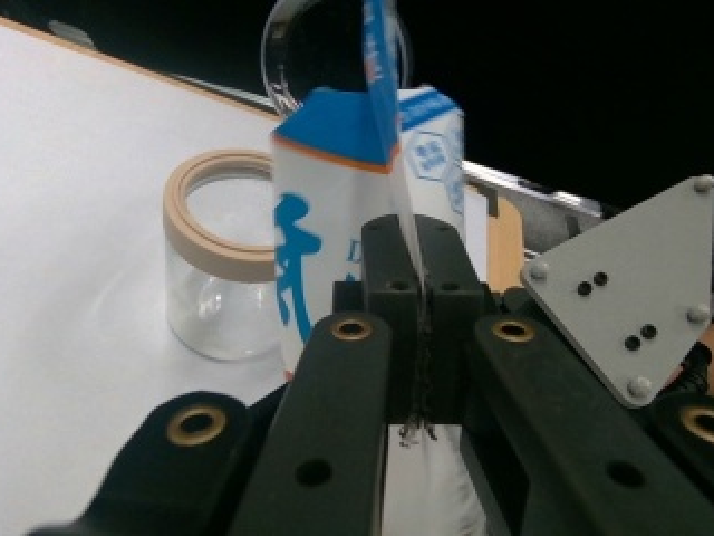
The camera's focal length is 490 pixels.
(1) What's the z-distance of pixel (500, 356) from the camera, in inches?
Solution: ~2.8 in
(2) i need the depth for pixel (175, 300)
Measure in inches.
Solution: ~10.3 in
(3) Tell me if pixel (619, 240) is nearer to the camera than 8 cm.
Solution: no
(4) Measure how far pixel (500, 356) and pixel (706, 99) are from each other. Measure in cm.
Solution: ~156.5 cm
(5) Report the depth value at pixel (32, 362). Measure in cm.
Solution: ~25.4 cm
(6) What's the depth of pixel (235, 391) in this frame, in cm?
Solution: ~27.1 cm
